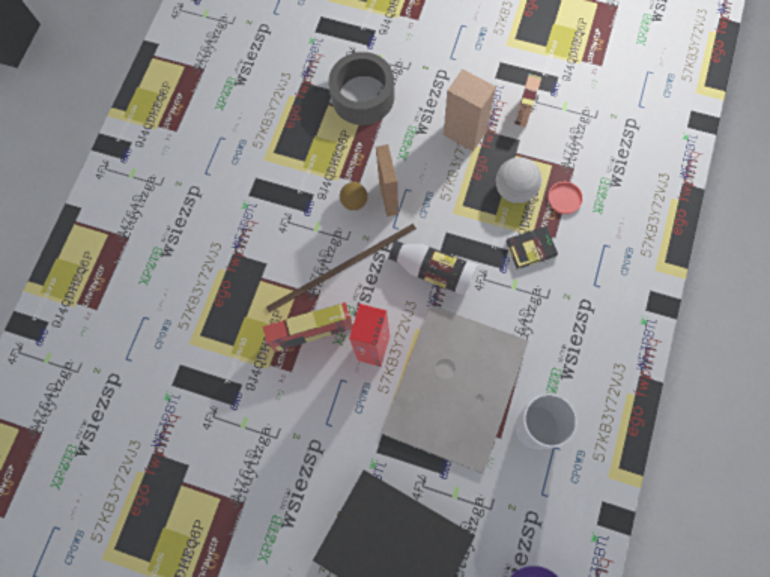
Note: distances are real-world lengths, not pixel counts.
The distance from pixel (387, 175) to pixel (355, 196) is 9.1 cm.
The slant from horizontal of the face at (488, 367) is 0 deg.
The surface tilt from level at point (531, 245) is 0 deg.
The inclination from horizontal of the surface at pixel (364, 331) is 0 deg.
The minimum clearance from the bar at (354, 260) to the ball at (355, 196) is 5.8 cm.
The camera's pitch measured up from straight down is 17 deg.
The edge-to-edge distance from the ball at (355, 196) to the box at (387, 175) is 2.2 cm.
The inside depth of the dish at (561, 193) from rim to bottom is 0.7 cm.
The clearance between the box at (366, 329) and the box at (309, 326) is 1.8 cm.
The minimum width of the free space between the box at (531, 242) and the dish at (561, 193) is 3.2 cm.
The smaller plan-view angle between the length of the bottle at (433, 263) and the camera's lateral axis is 23 deg.
